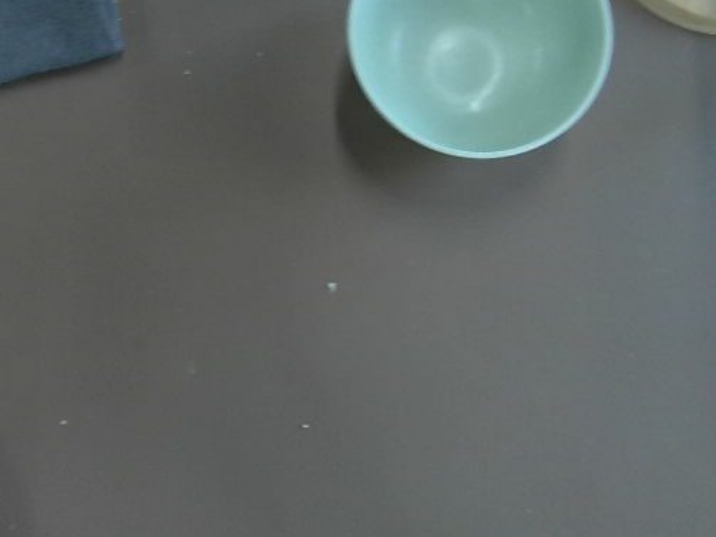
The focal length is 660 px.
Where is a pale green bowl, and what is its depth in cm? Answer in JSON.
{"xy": [481, 17], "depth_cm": 38.4}
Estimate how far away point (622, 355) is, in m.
0.377
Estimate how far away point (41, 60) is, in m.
0.404
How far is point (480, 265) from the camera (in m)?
0.386
